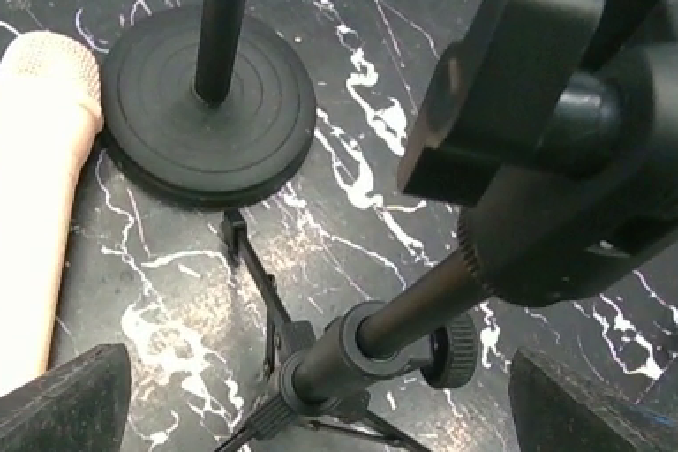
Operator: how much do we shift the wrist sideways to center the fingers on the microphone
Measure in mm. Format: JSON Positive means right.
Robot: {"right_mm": -119}
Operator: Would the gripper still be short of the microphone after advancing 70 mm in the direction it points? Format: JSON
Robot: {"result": true}
